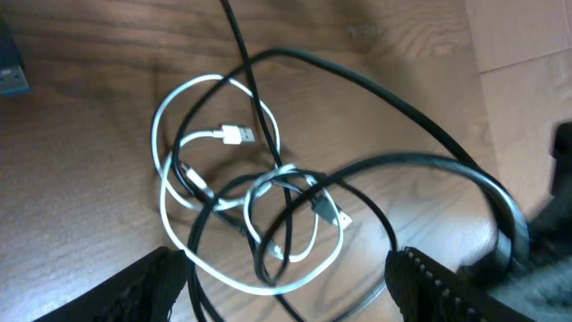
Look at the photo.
[request] From the camera, how far is the spot at pixel (520, 149)?
[reply] about 28.3 inches
[request] I want to know how far the spot at pixel (21, 230) is from the spot at pixel (21, 46).
[reply] about 3.8 inches
[request] Please identify which of the spot at pixel (448, 28) and the spot at pixel (257, 34) is nearest the camera.
[reply] the spot at pixel (257, 34)
[request] Tell me: the spot at pixel (21, 230) or the spot at pixel (337, 277), which is nearer the camera?
[reply] the spot at pixel (21, 230)
[request] I'd like the distance from the camera to the spot at pixel (441, 114).
[reply] about 21.1 inches
[request] What's the distance from my viewpoint to the spot at pixel (21, 46)?
[reply] about 6.1 inches
[request] Say how far the spot at pixel (441, 114) is from the spot at pixel (520, 149).
[reply] about 13.9 inches
